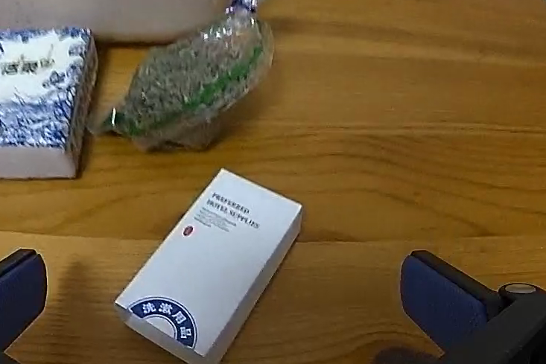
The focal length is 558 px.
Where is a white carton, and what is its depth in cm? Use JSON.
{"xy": [214, 266], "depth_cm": 16.1}
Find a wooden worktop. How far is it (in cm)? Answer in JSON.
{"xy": [386, 66], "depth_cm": 24.8}
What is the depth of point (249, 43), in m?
0.199
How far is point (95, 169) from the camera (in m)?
0.200
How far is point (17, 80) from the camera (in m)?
0.198
